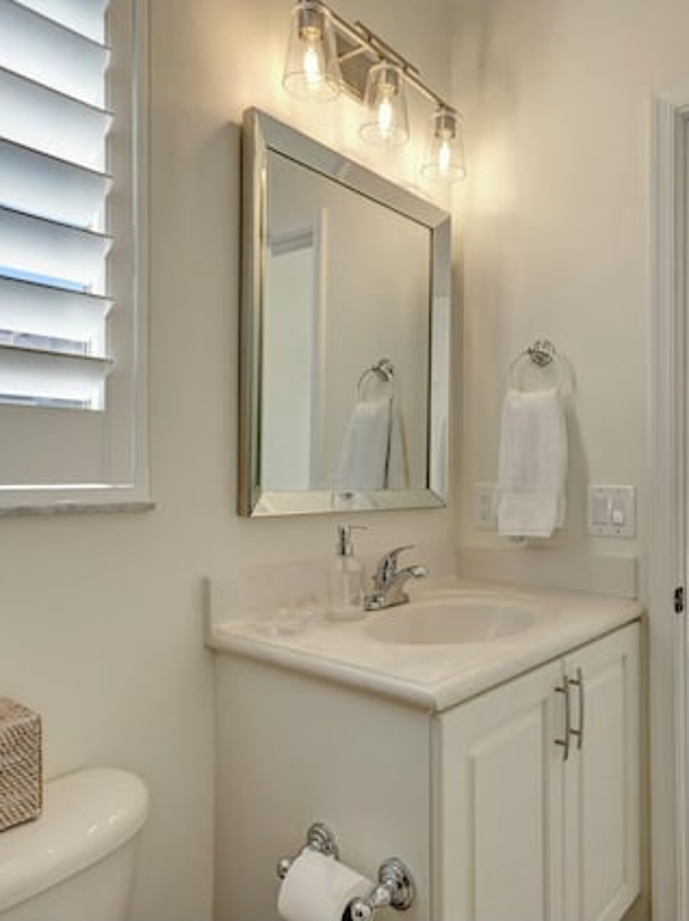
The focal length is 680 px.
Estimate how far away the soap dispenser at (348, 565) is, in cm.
145.5
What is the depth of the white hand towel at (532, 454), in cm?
164.5
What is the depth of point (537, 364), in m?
1.72
